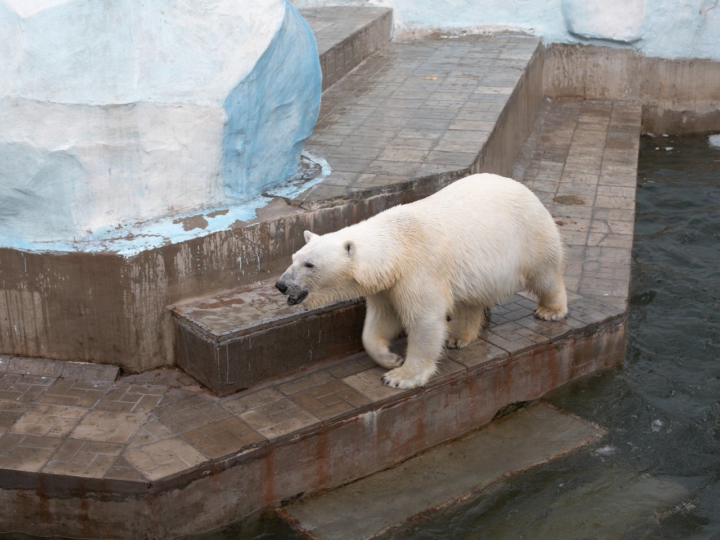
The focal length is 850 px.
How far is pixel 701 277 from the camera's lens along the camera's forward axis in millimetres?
7690

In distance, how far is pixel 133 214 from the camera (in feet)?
17.8

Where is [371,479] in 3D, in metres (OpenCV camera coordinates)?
(0.07, 1.26, 5.13)

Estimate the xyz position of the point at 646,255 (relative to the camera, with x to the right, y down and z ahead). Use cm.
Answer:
(277, -14, 821)

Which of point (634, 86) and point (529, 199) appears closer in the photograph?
point (529, 199)

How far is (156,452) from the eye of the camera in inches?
178

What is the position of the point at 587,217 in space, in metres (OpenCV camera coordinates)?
(2.14, -0.49, 7.99)

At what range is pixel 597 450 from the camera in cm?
545

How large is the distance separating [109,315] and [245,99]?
1.68 m

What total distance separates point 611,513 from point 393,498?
1249 millimetres

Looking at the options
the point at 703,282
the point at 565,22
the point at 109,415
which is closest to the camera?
the point at 109,415

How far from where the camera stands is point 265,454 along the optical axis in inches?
182

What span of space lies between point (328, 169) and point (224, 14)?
157 cm

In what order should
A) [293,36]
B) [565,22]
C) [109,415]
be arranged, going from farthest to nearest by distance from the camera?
[565,22] → [293,36] → [109,415]

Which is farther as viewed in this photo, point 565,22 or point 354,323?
point 565,22

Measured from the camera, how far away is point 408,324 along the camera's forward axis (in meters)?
5.03

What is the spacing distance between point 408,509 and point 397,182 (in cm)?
259

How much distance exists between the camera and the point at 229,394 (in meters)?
5.07

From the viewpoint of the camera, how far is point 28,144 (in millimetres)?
5037

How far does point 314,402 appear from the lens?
4.99 m

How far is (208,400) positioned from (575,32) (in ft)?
29.6

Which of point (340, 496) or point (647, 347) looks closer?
point (340, 496)

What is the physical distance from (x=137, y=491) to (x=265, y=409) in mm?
899
